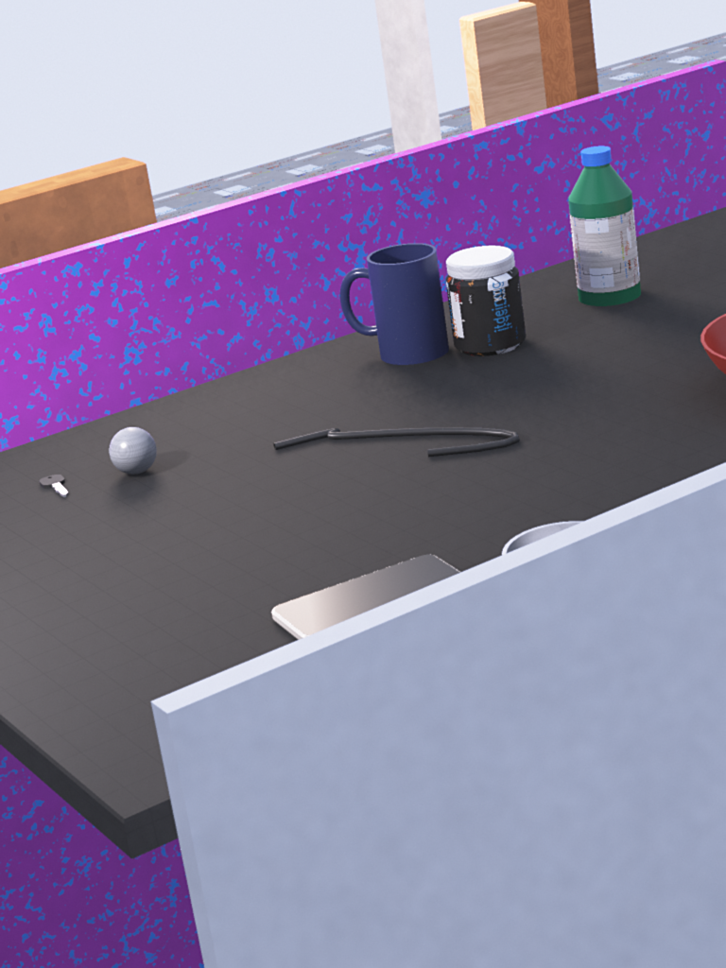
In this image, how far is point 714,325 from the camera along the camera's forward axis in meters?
1.867

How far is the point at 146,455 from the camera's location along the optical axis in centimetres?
184.1

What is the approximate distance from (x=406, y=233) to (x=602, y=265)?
0.375 meters

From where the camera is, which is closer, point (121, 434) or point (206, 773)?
point (206, 773)

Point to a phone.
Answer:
(359, 595)

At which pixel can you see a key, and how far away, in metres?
(54, 483), 1.858 metres

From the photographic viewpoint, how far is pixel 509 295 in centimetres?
200.7

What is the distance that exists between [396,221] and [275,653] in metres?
1.282

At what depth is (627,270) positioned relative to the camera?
6.925ft

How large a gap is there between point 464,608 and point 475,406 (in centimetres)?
67.9

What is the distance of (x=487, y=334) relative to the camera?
201.2cm

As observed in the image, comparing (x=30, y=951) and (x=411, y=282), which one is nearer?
(x=411, y=282)

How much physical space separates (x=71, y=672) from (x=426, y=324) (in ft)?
2.162

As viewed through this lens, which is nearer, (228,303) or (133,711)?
(133,711)

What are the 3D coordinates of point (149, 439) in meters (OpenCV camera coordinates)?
(-0.193, -0.041, 1.847)

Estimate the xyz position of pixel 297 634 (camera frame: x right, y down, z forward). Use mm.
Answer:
(-48, 110, 1499)

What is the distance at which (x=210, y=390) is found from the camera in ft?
6.714

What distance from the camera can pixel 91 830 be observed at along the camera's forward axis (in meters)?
2.383

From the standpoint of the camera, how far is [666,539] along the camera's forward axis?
132.0 centimetres
